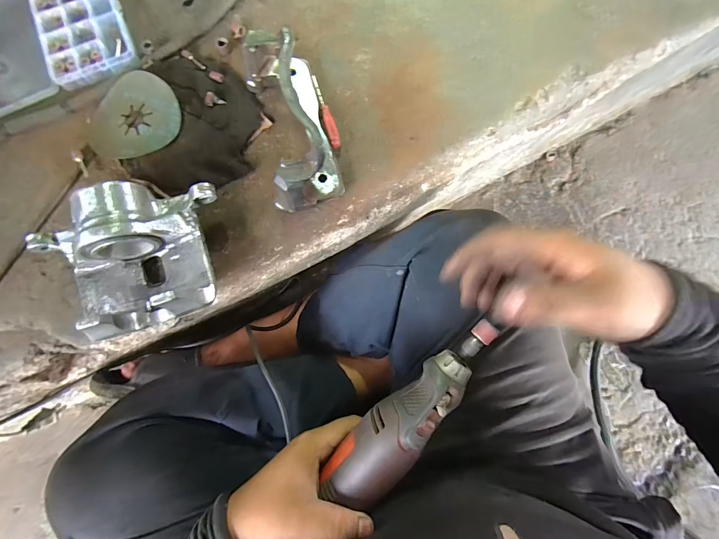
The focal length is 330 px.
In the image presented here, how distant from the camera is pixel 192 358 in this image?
475mm

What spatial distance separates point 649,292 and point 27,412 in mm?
685

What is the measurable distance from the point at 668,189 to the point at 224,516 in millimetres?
848

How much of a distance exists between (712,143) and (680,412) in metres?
0.704

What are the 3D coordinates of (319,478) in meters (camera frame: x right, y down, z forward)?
(-0.031, 0.160, 0.249)

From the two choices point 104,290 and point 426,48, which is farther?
point 426,48

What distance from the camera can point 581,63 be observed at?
0.396 m

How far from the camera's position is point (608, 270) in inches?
7.36

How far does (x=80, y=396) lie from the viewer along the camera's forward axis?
53.7 cm

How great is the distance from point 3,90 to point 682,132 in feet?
3.630

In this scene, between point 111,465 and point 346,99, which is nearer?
point 111,465

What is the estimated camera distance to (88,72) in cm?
39.1

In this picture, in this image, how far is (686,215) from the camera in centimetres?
60.7

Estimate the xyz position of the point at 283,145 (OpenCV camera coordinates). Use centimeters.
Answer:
(-8.9, -14.5, 38.1)

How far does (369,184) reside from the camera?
37.1 centimetres

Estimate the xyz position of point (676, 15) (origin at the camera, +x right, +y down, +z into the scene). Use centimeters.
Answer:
(39.9, -32.0, 41.0)

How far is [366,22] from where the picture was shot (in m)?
0.412

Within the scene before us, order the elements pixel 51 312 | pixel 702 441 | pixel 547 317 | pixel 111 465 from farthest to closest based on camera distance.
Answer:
1. pixel 51 312
2. pixel 111 465
3. pixel 702 441
4. pixel 547 317

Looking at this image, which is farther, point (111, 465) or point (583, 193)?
point (583, 193)

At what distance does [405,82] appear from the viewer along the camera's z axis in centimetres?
39.4

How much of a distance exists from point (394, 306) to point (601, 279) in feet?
0.684

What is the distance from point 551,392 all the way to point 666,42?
0.455m

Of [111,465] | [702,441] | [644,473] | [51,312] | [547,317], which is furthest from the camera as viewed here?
[644,473]
